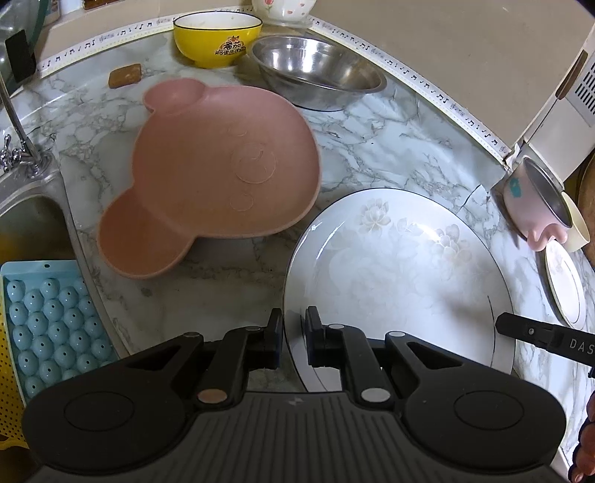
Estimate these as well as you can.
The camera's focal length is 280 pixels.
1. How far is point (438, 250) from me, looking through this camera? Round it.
0.22 meters
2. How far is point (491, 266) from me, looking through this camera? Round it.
0.20 meters
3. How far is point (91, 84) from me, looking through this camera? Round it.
0.28 meters
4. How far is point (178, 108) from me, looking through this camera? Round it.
0.25 meters
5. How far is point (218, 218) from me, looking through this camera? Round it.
0.21 meters
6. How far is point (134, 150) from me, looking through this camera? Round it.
0.19 meters
